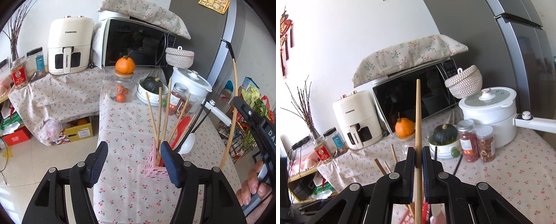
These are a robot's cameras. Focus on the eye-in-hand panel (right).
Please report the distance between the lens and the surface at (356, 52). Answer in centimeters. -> 76.1 centimeters.
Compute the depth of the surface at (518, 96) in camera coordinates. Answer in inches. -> 20.2 inches.
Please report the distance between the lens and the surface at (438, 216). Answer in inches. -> 7.3 inches.
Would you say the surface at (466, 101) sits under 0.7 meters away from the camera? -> Yes.
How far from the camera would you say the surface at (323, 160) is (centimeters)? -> 55.7 centimeters.
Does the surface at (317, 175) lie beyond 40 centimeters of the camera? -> Yes.
